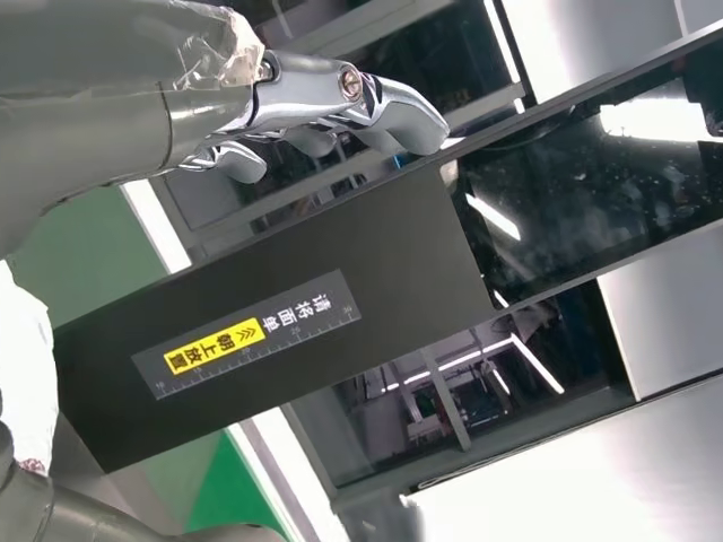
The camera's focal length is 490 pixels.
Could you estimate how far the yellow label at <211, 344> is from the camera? The depth is 41.6 centimeters.
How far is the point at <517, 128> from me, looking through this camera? Depth: 38.1 centimeters.
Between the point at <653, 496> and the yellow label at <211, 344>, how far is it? Roughly 332.5 centimeters.
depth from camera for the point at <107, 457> The depth is 44.7 centimeters.
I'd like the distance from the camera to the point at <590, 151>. It's roughly 38.8 centimeters from the lens.
